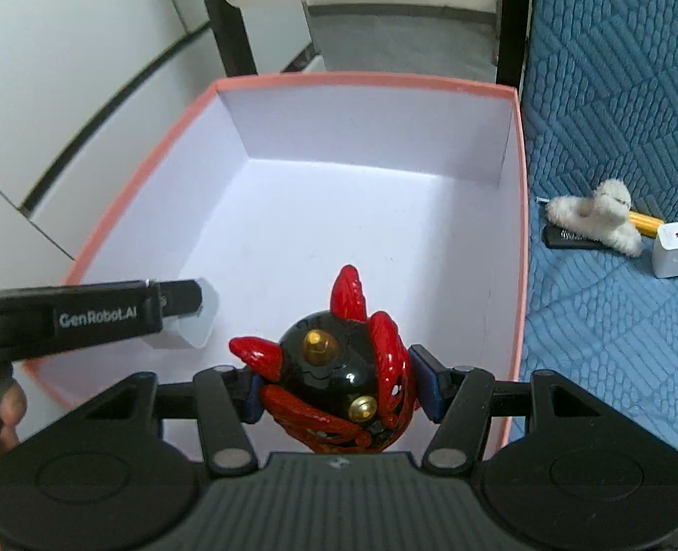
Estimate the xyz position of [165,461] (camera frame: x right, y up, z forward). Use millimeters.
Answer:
(-30, -32, 53)

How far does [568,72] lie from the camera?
22.6 cm

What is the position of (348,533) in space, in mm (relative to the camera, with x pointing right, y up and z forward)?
(1, -36, 42)

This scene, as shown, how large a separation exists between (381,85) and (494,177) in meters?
0.15

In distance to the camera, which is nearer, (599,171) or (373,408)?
(373,408)

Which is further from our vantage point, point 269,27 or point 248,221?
point 269,27

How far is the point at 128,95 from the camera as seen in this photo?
419 millimetres

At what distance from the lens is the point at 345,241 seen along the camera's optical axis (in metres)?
0.36

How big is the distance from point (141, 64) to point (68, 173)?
188 millimetres

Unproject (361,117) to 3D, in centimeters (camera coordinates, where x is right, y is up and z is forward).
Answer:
(2.2, 15.5, 34.3)

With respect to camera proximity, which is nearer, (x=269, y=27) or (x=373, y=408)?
(x=373, y=408)

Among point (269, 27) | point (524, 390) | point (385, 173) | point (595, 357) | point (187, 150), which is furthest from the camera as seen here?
point (269, 27)

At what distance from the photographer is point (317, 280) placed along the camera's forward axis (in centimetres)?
34.0

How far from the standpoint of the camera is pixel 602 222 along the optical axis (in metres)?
0.28

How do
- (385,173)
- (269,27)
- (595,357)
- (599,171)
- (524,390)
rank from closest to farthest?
(524,390), (595,357), (599,171), (385,173), (269,27)

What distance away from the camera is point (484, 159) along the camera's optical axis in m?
0.34

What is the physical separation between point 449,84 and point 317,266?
206 mm

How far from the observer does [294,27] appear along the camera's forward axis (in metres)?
0.69

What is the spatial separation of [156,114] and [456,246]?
1.534 feet

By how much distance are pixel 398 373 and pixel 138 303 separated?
0.370 feet

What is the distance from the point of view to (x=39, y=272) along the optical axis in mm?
365

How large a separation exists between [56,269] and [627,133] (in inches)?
26.24

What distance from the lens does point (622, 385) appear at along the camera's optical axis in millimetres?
231
